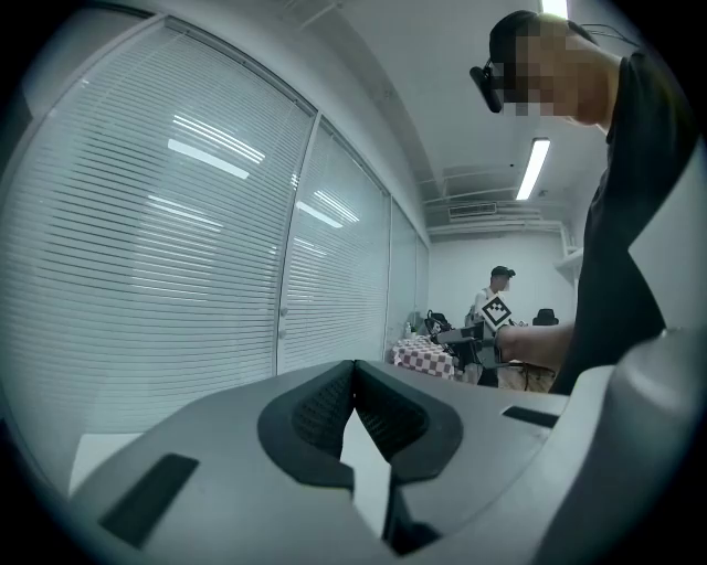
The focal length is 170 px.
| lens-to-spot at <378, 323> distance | 5 feet. |
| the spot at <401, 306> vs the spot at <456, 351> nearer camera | The spot at <456, 351>. |
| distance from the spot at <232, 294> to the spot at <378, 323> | 4 feet. |
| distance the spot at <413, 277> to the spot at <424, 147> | 8 feet. |
